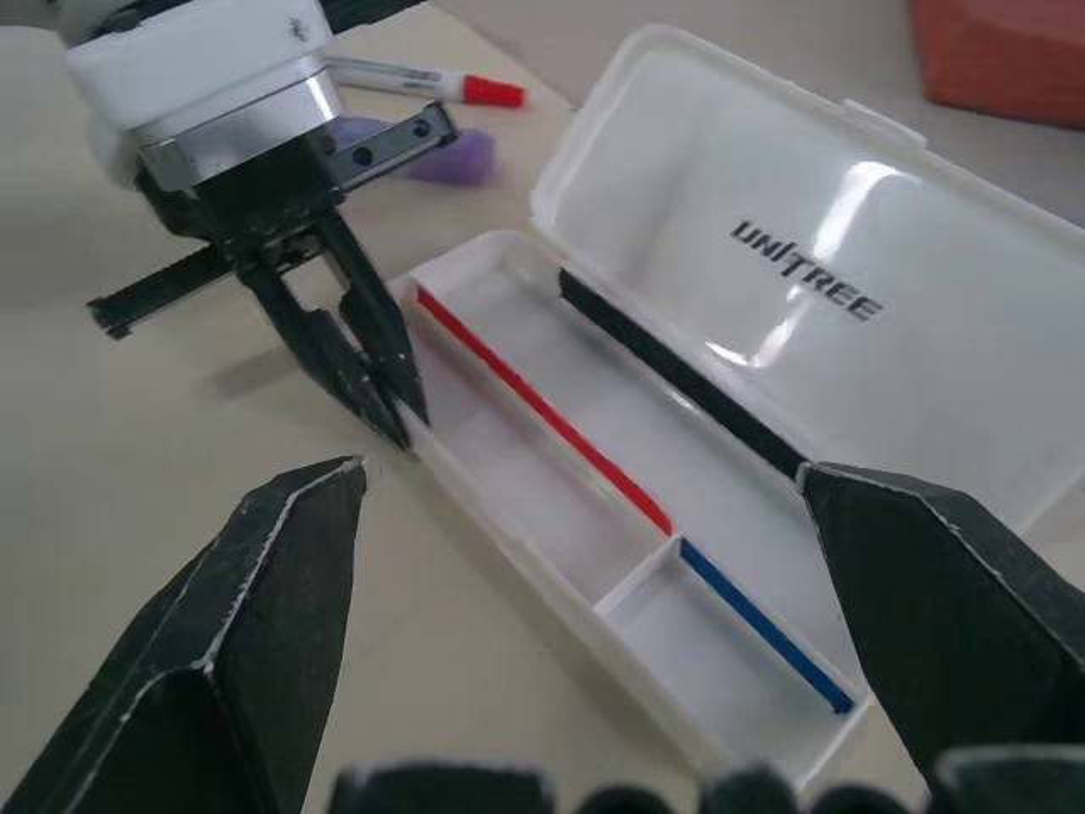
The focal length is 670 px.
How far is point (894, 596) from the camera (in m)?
0.078
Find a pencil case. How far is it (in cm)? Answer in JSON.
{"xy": [678, 424], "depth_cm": 22.8}
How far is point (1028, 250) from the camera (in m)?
0.176
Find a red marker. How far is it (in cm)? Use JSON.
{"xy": [416, 75], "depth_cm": 34.9}
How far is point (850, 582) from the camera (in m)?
0.088
